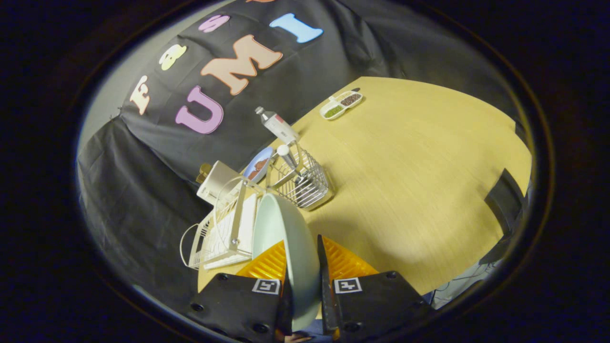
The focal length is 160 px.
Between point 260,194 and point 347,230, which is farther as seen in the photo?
point 260,194

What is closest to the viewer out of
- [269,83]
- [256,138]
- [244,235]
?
[244,235]

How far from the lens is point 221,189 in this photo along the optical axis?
52.5 centimetres

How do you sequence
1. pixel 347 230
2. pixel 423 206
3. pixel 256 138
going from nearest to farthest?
pixel 423 206, pixel 347 230, pixel 256 138

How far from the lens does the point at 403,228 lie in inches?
5.93

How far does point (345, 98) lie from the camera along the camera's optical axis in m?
0.46

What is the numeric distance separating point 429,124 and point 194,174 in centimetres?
131.3

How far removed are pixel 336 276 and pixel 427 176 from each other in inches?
7.16

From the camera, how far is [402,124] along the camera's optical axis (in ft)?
0.83

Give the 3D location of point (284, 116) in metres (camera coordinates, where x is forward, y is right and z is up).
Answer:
(0.781, -0.136, 0.383)

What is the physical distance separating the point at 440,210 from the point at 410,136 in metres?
0.16

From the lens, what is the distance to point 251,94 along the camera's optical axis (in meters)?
0.66

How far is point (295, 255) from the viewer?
87mm

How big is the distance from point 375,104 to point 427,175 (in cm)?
29.8

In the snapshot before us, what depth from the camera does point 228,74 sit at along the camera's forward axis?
54.1cm

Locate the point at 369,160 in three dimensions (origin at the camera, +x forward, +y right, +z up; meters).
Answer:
(0.259, 0.106, 0.035)

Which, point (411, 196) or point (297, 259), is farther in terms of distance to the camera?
point (411, 196)

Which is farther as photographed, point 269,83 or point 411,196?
point 269,83

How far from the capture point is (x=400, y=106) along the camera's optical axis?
0.28m

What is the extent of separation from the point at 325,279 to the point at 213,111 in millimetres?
958

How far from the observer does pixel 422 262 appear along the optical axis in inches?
4.15

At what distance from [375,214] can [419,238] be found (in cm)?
7.5

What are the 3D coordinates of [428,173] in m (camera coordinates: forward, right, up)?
(0.168, 0.162, 0.007)
